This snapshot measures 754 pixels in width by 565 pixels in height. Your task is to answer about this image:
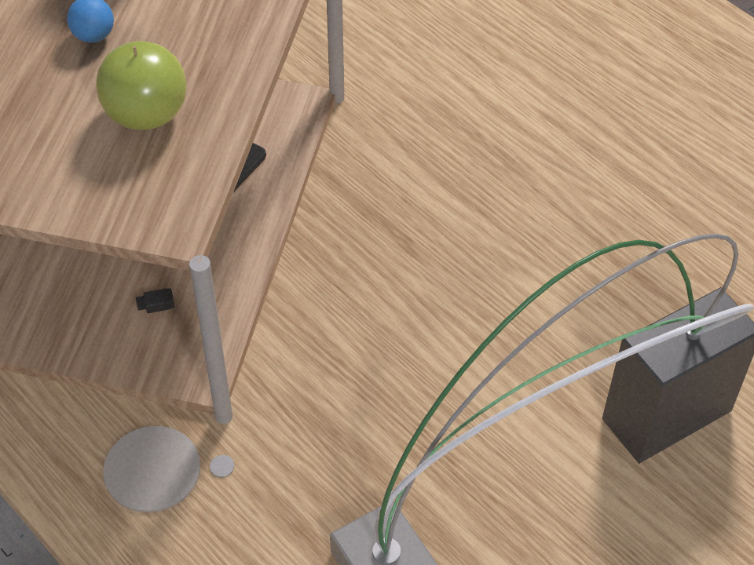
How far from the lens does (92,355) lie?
1380mm

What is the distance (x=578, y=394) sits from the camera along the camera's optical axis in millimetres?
1371

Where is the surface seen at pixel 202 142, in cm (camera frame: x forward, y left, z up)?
(124.2, 15.5, 12.4)

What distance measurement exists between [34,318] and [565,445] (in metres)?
0.541

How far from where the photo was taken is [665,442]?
4.332ft

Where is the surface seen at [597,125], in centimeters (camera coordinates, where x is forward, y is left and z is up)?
(158.7, -24.9, 17.8)

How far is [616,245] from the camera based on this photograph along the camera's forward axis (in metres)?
1.070

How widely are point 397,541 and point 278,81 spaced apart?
0.609 m

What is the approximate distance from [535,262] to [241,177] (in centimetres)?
32.7

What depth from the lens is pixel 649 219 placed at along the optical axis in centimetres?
150.5

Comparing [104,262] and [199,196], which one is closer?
[199,196]

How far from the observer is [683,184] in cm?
153.4

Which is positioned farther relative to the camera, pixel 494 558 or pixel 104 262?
pixel 104 262

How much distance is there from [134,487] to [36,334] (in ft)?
0.661

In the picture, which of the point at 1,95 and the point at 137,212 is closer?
the point at 137,212

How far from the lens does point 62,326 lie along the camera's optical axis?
4.595 feet

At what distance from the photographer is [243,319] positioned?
1.406 meters

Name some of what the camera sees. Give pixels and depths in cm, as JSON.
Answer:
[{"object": "coaster", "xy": [151, 468], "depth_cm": 131.4}, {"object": "ball", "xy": [90, 20], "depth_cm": 128.6}]
